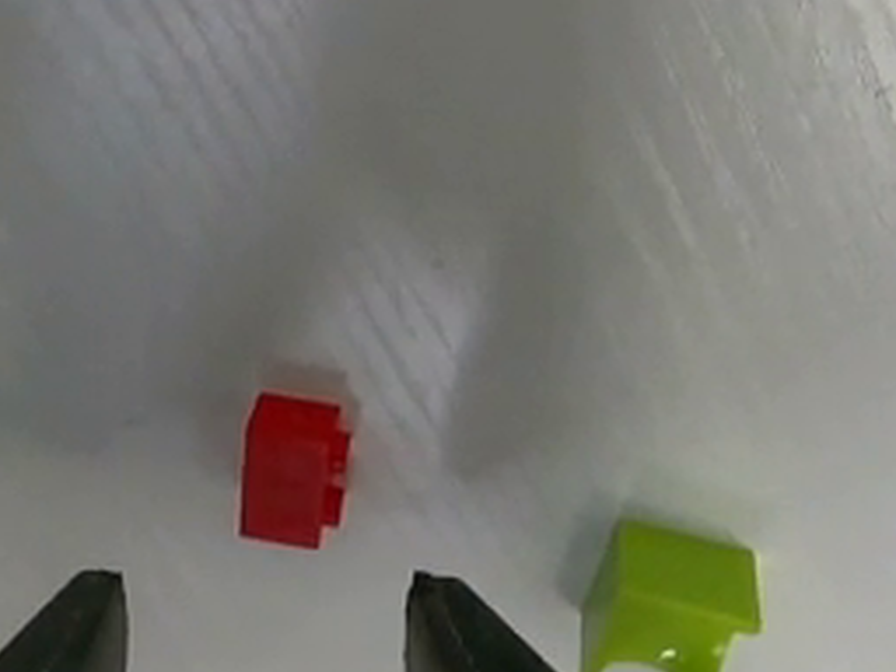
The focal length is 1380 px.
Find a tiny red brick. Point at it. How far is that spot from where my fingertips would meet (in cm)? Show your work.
Where the fingertips would meet: pixel (262, 599), depth ≈ 14.9 cm
Tiny red brick: pixel (295, 467), depth ≈ 15.5 cm
Forward = object depth - fingertip depth = 15.5 - 14.9 = 0.6 cm
Right of the fingertips ≈ 0.4 cm
Down from the fingertips ≈ -1.4 cm
Total distance = √(forward² + right² + down²) = √(0.6² + 0.4² + (-1.4)²) = 1.6 cm
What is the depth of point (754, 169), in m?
0.131
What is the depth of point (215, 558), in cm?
17.3
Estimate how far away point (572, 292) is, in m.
0.142
